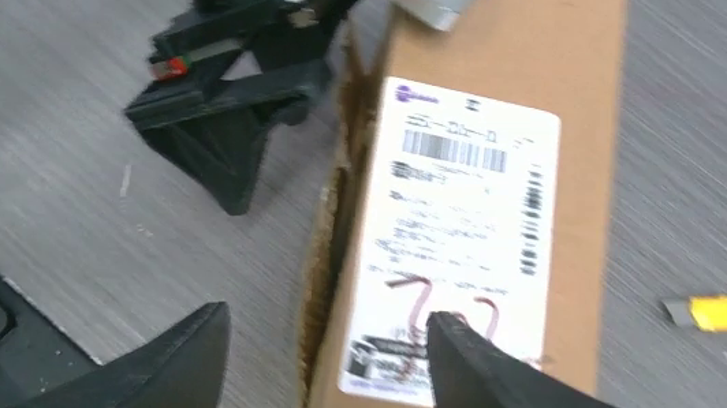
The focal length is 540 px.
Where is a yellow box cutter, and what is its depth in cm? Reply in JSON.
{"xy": [708, 314], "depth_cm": 38.1}
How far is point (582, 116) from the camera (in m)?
0.23
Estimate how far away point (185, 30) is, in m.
0.24
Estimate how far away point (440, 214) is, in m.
0.21
